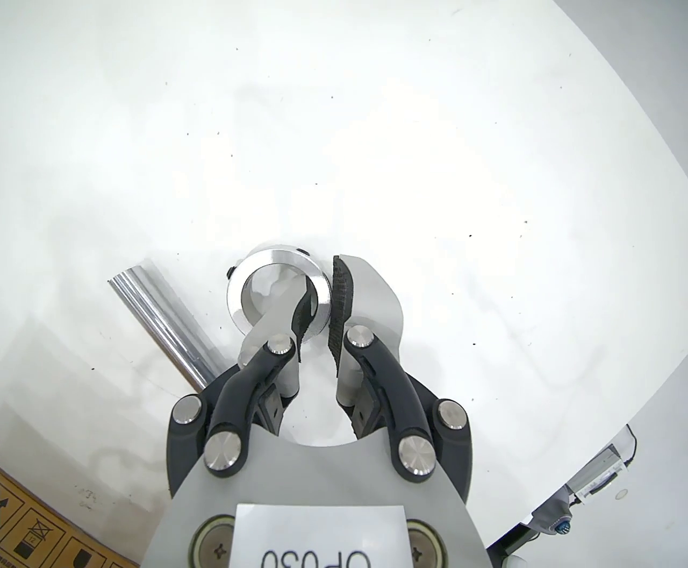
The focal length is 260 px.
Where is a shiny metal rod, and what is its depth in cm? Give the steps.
Pixel: (135, 286)
Edge pixels: (152, 337), (179, 316)
Span in the image = √((179 − 152)² + (337 − 316)²) = 34 px
True span ≈ 1.6 cm
Depth = focal length × true span / span in the image = 260 × 1.6 / 34 = 12.2 cm
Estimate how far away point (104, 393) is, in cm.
14.1
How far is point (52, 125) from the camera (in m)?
0.110
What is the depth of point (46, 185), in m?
0.115
